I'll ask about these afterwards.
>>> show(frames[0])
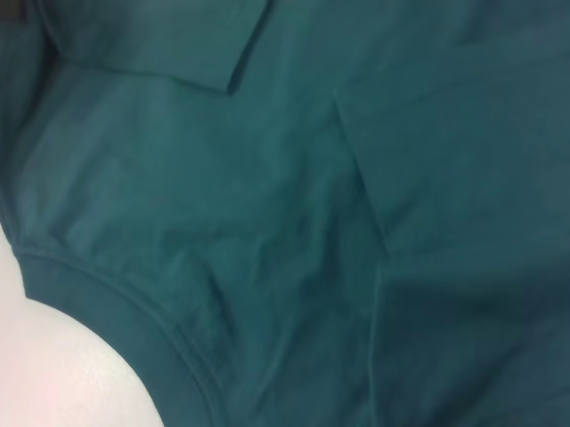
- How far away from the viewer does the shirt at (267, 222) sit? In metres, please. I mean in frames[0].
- 0.253 metres
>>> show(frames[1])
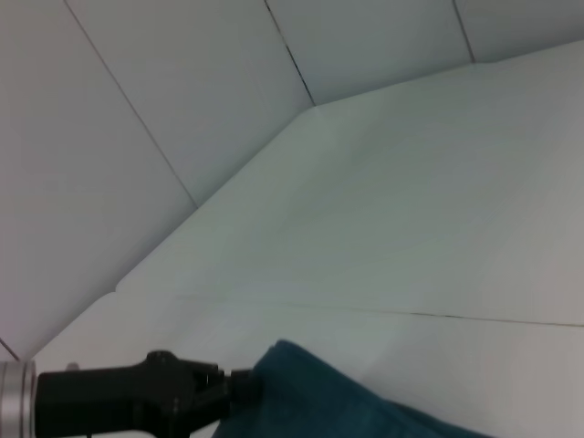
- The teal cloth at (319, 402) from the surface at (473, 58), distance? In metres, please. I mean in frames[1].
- 0.706 metres
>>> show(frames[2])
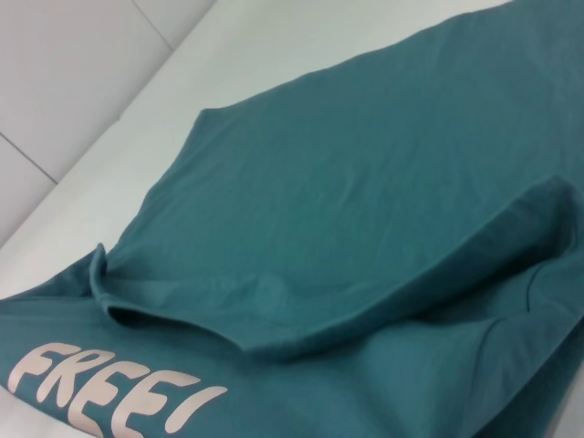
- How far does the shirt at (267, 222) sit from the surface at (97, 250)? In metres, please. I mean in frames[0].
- 0.091 metres
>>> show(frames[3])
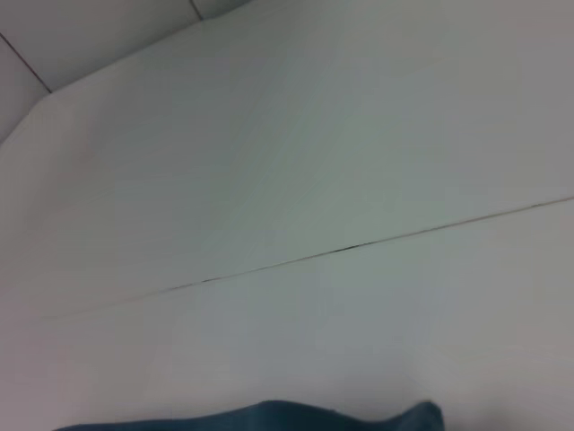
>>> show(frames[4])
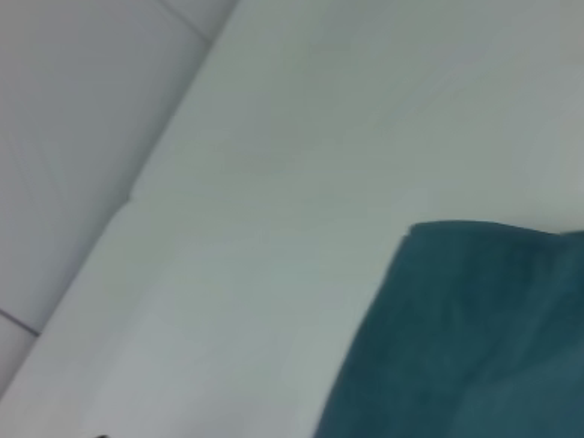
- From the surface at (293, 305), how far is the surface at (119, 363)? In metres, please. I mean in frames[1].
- 0.233 metres
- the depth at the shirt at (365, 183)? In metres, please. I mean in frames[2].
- 0.432 metres
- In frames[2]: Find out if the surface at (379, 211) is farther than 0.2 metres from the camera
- Yep
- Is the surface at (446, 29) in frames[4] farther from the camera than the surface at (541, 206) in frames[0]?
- Yep
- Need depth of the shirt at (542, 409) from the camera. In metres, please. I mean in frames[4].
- 0.351 metres
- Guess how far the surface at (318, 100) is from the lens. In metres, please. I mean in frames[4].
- 0.711 metres
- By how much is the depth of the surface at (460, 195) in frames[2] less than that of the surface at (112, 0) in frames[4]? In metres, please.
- 0.613 metres
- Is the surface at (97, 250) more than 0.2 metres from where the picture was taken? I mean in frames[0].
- Yep
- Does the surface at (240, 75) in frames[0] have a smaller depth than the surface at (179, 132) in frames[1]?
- Yep
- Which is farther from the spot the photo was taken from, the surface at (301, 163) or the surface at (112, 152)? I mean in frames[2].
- The surface at (112, 152)
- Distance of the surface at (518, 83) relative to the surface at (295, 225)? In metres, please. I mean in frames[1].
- 0.371 metres
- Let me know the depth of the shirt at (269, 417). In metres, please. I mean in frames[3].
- 0.278 metres
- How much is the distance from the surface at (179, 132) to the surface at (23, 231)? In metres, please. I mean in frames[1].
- 0.315 metres
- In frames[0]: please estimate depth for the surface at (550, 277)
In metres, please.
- 0.205 metres
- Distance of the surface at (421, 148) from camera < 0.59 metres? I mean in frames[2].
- Yep
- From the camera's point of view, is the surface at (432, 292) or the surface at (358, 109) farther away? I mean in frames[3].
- The surface at (358, 109)
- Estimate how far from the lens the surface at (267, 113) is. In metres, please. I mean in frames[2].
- 0.625 metres
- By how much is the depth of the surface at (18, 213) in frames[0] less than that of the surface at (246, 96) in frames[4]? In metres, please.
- 0.542 metres
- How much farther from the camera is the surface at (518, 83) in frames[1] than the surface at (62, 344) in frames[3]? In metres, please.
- 0.349 metres
